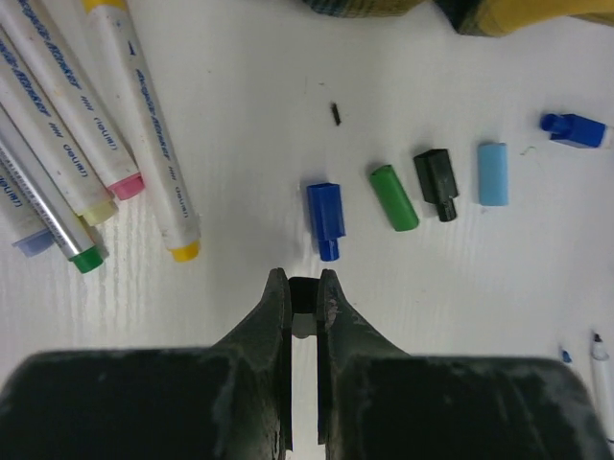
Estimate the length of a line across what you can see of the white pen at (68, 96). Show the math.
Actual size ≈ 1.4 cm
Edge pixels: (54, 106), (88, 84)
Size in pixels = √((88 − 54)² + (106 − 84)²) = 40 px
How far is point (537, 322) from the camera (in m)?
0.217
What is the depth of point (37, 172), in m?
0.128
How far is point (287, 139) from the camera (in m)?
0.157
